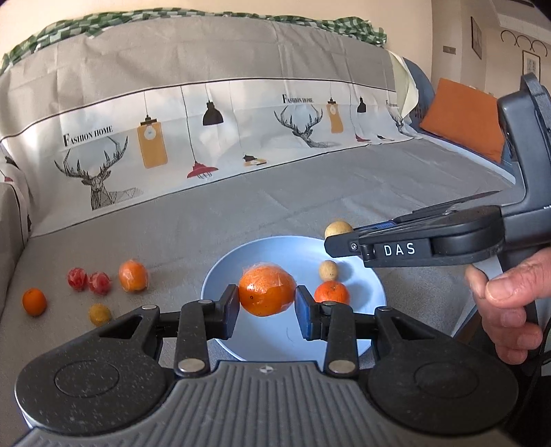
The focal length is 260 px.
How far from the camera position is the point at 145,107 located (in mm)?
522

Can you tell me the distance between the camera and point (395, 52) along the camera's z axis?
43.27 inches

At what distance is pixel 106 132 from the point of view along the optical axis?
0.49 metres

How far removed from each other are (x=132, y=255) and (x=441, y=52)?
3.25 m

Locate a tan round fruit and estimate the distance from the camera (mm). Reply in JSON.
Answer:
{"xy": [327, 270], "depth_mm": 302}

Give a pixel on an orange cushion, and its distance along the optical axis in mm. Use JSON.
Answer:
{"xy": [461, 117], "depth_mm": 1015}

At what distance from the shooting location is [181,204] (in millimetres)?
481

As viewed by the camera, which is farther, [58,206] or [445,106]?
[445,106]

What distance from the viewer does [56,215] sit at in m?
0.43

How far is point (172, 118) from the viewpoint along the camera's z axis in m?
0.57

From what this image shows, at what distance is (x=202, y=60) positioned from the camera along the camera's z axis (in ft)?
1.83

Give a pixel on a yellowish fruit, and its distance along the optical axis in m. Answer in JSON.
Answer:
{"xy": [100, 314], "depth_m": 0.236}

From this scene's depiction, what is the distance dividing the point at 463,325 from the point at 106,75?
2.697 feet

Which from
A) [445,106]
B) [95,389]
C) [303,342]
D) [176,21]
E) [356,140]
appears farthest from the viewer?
[445,106]

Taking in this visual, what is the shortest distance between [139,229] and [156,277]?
0.434 feet

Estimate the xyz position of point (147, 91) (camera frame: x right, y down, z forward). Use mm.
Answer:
(-297, -336, 511)

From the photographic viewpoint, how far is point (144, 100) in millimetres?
515

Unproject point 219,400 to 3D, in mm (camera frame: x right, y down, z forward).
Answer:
(-11, 39, 48)

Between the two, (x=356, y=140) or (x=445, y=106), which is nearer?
(x=356, y=140)

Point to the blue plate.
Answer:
[241,272]

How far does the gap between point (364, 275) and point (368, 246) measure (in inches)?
6.24
